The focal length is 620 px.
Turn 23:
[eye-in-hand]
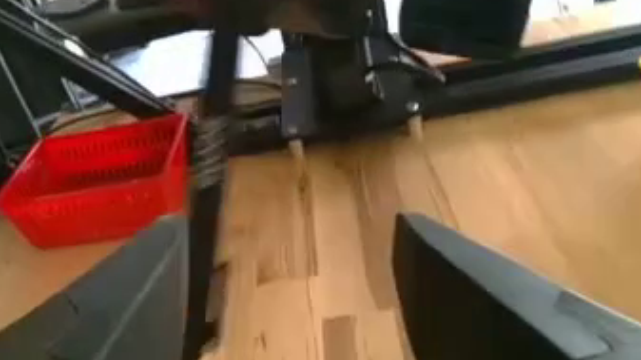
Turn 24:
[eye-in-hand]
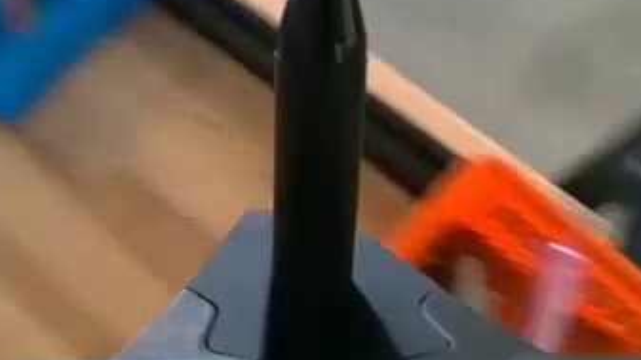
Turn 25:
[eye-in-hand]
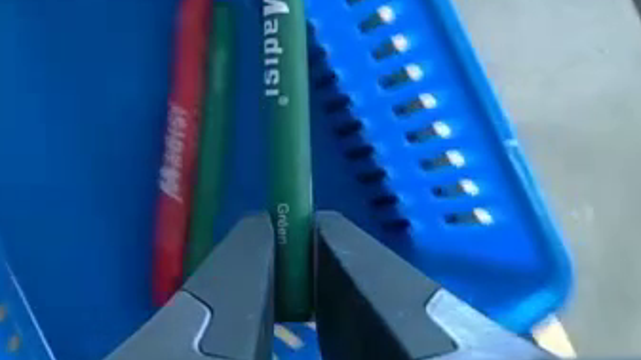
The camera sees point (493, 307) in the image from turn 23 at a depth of 77 mm.
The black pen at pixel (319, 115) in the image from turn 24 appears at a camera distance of 66 mm.
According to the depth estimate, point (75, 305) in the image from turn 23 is 69 mm from the camera.
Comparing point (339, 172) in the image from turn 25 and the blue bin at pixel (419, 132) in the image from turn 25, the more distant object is point (339, 172) in the image from turn 25.
